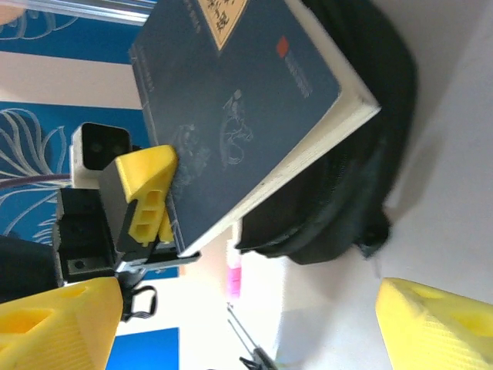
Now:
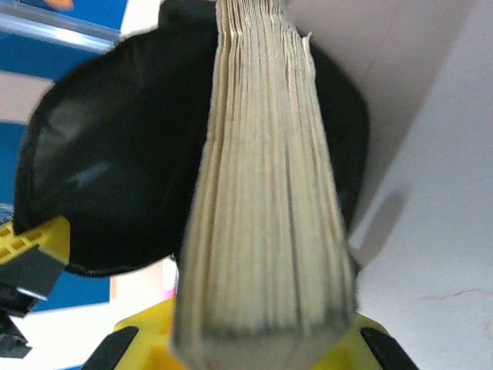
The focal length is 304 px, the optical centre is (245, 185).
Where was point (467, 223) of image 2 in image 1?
out of view
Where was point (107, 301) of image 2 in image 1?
[177, 276]
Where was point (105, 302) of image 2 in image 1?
[175, 277]
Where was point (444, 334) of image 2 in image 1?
out of view
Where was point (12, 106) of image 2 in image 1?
[84, 92]
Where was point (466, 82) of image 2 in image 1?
out of view
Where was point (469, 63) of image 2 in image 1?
out of view
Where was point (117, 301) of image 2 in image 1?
[185, 276]
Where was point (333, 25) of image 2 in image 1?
out of view
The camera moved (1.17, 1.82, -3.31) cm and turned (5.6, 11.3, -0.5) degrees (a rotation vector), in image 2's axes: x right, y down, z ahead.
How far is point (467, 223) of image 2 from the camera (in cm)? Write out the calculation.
In image 1: out of view, so can't triangulate
Depth ≈ 18.1 cm
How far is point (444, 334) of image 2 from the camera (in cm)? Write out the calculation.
In image 1: out of view, so can't triangulate
Depth ≈ 18.9 cm
